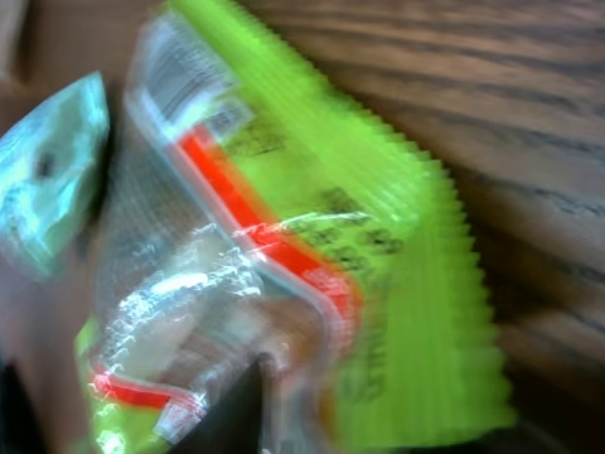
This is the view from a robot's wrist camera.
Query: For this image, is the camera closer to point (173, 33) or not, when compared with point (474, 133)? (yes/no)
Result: no
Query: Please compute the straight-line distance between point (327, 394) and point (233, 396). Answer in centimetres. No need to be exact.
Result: 2 cm
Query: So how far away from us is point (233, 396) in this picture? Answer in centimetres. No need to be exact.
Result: 7 cm
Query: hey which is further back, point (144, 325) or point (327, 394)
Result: point (144, 325)
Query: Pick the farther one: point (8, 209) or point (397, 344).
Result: point (8, 209)
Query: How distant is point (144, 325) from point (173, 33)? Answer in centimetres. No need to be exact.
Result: 9 cm
